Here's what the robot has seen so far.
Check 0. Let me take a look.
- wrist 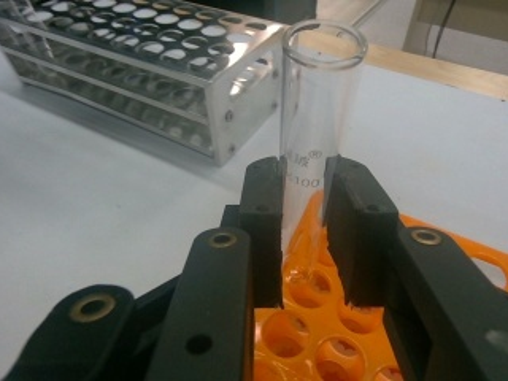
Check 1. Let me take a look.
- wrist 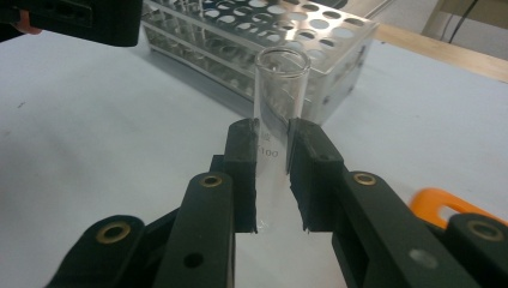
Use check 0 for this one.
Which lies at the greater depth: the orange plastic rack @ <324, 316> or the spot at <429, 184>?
spot at <429, 184>
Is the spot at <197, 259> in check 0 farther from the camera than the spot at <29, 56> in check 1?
No
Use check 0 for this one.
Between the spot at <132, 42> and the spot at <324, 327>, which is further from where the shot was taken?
spot at <132, 42>
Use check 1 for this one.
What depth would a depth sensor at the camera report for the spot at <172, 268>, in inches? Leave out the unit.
1.8
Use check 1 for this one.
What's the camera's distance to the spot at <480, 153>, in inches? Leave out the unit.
9.2
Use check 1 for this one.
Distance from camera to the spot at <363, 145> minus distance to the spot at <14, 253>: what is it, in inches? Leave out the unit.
2.5
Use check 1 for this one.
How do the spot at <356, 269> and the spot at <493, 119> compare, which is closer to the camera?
spot at <356, 269>
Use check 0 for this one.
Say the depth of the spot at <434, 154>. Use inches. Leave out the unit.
10.8
